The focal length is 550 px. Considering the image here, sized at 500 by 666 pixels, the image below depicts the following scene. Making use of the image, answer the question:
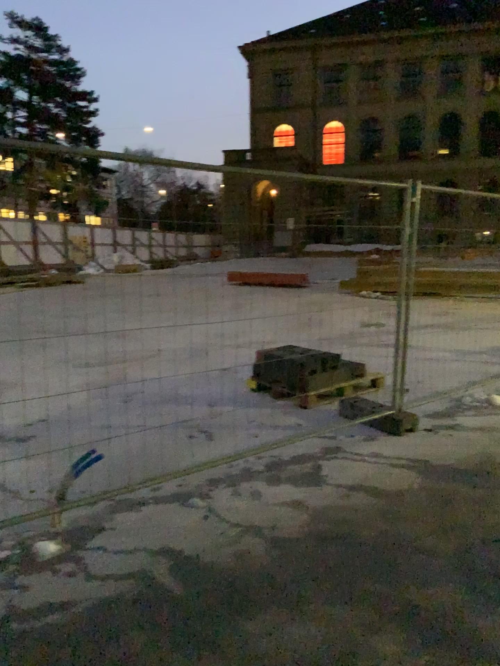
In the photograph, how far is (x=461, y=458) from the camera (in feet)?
12.9

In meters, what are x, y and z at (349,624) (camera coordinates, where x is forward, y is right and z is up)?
(2.23, 0.41, -1.21)

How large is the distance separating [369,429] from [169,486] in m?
1.83

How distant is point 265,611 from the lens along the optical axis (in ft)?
7.56

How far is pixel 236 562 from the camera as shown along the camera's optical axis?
264 cm

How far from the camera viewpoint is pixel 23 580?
96.6 inches

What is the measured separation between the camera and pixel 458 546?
9.23 ft

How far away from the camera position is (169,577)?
251cm

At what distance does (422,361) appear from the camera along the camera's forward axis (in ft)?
16.1

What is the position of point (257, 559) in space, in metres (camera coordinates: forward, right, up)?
(2.67, 0.04, -1.13)

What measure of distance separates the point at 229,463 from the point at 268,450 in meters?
0.37

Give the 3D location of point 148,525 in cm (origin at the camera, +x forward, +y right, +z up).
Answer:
(295, -54, -107)

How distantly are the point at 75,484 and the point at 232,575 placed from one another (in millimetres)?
1333

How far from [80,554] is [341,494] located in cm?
155

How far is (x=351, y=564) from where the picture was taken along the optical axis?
8.67 ft

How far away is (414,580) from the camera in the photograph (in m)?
2.53
